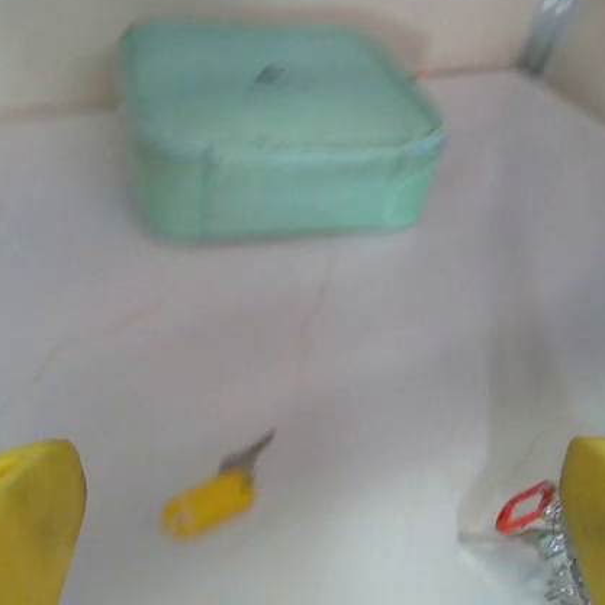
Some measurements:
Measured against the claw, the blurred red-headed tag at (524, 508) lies right.
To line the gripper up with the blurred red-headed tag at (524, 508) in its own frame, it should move 116 mm right and 194 mm down.
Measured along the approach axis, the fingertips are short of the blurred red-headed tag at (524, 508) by 157 mm.
